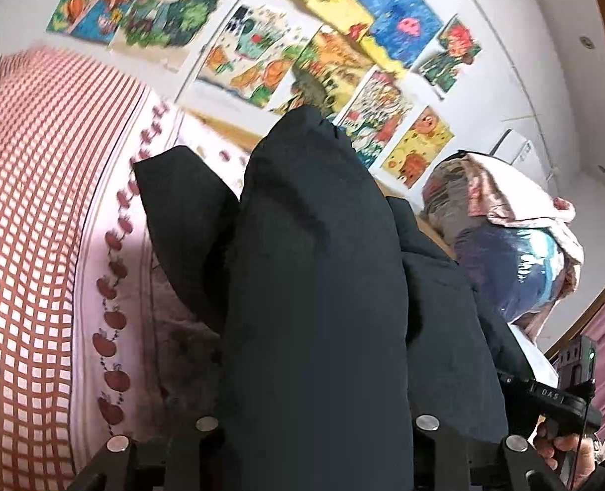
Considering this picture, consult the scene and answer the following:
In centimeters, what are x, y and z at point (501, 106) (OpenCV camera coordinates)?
(105.0, -80.0, 128.3)

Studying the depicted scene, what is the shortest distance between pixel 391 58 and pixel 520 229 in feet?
2.592

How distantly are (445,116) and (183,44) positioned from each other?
1.122 metres

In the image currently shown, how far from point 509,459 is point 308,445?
0.055 m

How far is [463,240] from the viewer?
2.368 feet

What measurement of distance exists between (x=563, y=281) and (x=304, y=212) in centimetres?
99.5

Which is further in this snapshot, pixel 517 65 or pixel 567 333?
pixel 567 333

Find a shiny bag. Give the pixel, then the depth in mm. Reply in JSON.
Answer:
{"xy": [510, 240], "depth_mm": 611}

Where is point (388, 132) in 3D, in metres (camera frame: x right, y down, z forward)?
(0.353, -0.484, 1.204)

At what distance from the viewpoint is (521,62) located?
1.118 m

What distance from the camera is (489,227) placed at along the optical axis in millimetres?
652

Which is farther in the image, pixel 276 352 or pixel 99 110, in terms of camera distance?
pixel 99 110

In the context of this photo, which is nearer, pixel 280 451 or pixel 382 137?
pixel 280 451

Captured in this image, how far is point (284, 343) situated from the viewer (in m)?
0.086

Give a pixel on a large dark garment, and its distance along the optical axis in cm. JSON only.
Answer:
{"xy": [322, 264], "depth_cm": 10.4}

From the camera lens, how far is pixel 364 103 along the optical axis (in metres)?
1.080

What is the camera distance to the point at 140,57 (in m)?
0.699

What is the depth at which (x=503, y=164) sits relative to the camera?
73.9 cm

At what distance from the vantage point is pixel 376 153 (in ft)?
4.101
